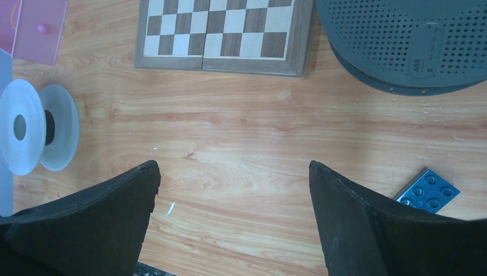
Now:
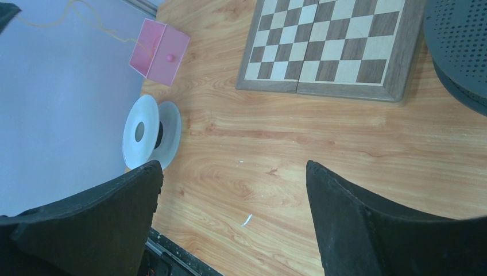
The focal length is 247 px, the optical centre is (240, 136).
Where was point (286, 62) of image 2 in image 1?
[187, 35]
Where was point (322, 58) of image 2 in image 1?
[225, 31]
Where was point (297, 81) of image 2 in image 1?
[202, 57]
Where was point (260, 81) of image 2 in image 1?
[161, 57]
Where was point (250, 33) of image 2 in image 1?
[142, 0]
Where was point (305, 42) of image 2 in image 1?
[205, 12]
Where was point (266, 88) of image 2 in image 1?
[169, 65]
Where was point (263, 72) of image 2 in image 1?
[163, 46]
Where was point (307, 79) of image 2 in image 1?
[212, 54]
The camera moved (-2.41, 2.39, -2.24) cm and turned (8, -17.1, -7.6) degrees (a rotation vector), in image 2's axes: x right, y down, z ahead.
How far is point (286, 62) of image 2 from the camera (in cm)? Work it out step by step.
In image 1: (187, 35)
Lens distortion: small
Without the rotation = (187, 35) rotated by (-8, 17.1, 7.6) degrees = (273, 73)
Shift in x = 273 - 286 = -13 px
Pixels from centre = 273 - 240 = 33 px
Depth = (focal length * move right - pixels from centre * move ahead) / shift = (247 * (-2.41) - 33 * (-2.24)) / (-13) = (-595.27 - (-73.92)) / (-13) = -521.35 / (-13) = 40.1 cm
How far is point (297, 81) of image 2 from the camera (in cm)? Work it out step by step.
In image 1: (202, 57)
Lens distortion: small
Without the rotation = (202, 57) rotated by (-8, 17.1, 7.6) degrees = (284, 94)
Shift in x = 284 - 297 = -13 px
Pixels from centre = 284 - 240 = 44 px
Depth = (focal length * move right - pixels from centre * move ahead) / shift = (247 * (-2.41) - 44 * (-2.24)) / (-13) = (-595.27 - (-98.56)) / (-13) = -496.71 / (-13) = 38.2 cm
